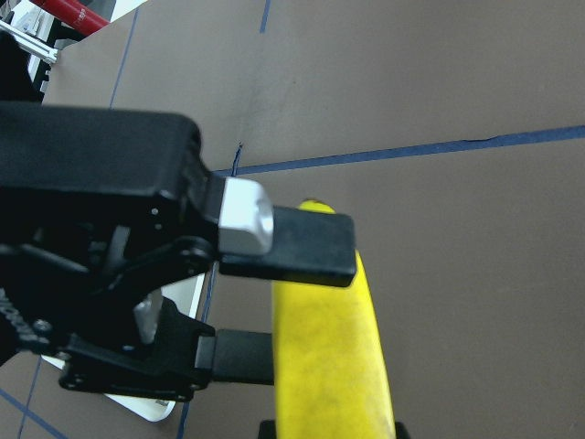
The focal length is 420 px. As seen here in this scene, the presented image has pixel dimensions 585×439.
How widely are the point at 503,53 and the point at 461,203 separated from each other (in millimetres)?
138

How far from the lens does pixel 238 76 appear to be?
598 mm

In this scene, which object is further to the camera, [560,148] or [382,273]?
[382,273]

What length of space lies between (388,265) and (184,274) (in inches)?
11.24

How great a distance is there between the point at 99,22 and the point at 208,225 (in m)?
1.211

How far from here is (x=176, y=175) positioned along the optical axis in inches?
3.72

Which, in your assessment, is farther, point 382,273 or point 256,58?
point 256,58

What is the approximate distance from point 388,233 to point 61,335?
0.295m

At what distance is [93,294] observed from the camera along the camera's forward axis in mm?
124

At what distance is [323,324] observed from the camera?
133 mm

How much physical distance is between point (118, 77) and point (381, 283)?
0.727m

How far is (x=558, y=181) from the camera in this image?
12.28 inches

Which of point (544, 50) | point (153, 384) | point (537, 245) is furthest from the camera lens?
point (544, 50)

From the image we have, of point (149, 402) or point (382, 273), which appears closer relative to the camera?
point (382, 273)

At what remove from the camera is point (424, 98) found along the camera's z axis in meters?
0.402

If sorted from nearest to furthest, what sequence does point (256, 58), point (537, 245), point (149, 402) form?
point (537, 245) < point (149, 402) < point (256, 58)

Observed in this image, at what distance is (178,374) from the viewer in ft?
0.601

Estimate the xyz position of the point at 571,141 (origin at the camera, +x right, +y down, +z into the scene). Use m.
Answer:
(0.207, -0.057, 0.314)

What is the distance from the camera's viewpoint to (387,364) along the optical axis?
1.160 ft

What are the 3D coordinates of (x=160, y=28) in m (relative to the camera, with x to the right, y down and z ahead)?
(-0.250, -0.355, 0.792)

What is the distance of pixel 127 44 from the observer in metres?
0.869

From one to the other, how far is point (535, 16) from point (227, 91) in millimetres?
390

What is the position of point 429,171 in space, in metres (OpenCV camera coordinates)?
(0.121, -0.042, 0.378)
